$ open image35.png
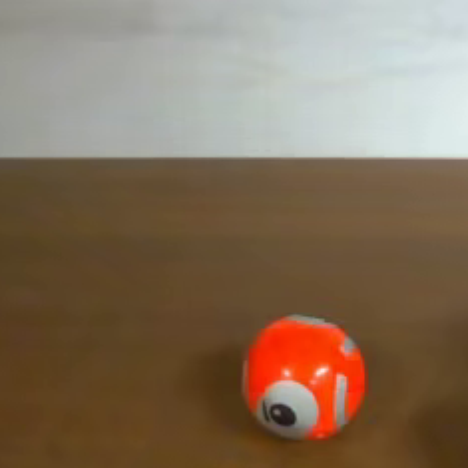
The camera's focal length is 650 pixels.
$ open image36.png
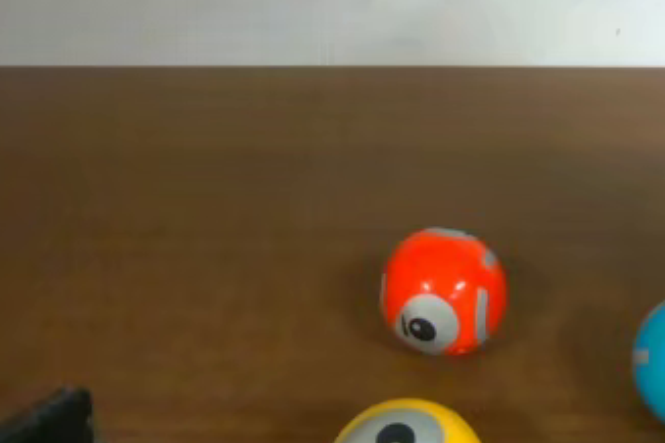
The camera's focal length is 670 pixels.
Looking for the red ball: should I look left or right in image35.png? right
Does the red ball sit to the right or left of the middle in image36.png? right
